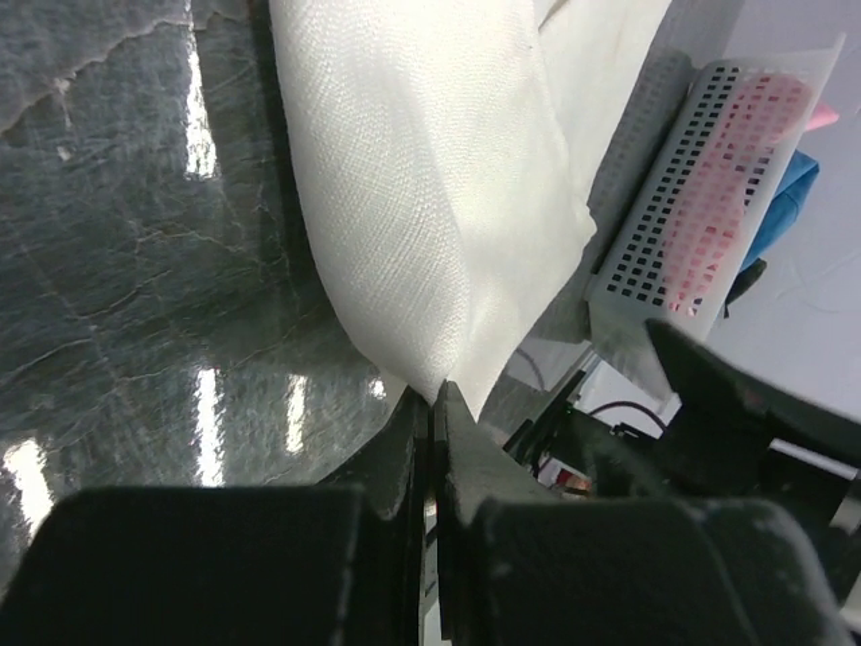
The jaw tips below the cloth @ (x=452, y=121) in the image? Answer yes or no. Yes
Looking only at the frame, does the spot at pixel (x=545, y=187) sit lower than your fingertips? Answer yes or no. No
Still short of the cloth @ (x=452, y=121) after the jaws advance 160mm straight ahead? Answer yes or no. No
